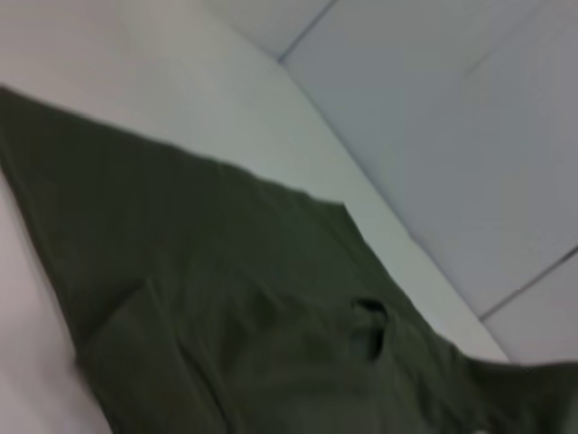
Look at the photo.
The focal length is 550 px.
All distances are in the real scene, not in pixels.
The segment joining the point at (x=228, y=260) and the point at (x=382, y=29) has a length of 925 mm.
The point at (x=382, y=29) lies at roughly 1194 mm from the camera.
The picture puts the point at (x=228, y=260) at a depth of 424 mm.
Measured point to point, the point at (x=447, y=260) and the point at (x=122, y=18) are 675 mm apart.
